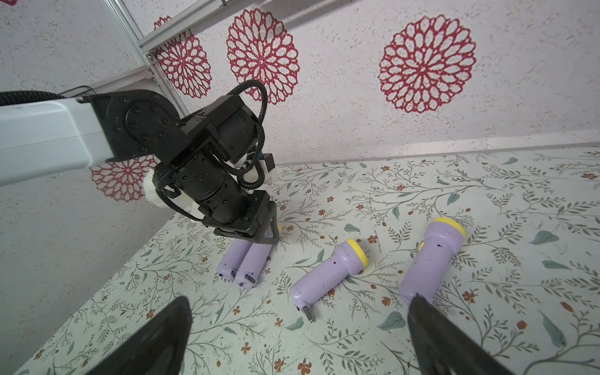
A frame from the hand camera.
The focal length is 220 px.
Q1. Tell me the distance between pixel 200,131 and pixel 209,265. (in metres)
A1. 0.331

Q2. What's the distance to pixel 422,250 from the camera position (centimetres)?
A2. 30.1

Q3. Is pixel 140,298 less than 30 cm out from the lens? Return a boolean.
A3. False

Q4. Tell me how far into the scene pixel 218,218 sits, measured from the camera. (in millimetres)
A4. 296

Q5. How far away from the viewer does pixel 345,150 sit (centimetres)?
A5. 62.6

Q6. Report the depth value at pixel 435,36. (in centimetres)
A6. 40.7

